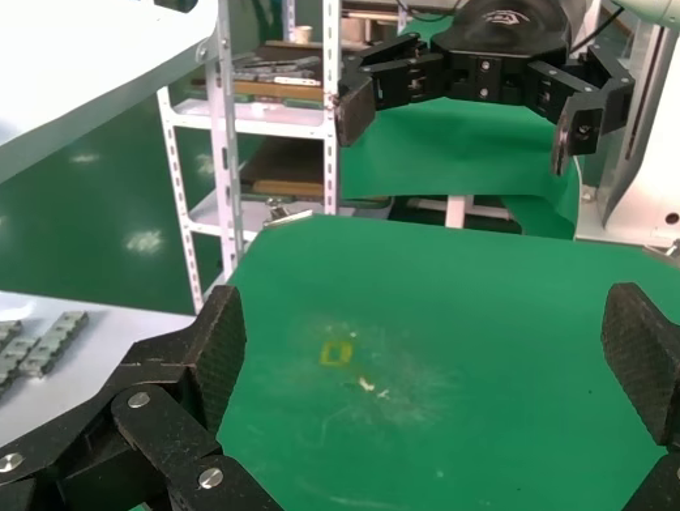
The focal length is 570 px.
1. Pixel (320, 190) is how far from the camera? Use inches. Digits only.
58.5
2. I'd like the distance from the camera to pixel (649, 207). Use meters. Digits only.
1.514
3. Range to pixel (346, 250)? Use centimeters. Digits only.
70.0
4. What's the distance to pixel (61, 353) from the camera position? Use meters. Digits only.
0.685
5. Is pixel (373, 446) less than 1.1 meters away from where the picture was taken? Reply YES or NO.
YES
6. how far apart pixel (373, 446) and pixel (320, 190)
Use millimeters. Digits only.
1076
